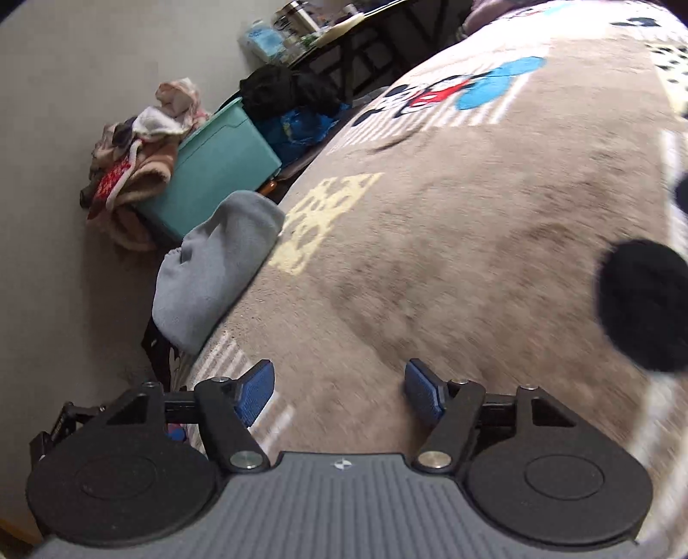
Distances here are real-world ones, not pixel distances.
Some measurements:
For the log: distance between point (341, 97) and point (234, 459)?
It comes to 54.1 inches.
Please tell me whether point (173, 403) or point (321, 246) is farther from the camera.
Point (321, 246) is the farther one.
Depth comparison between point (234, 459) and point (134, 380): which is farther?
The more distant is point (134, 380).
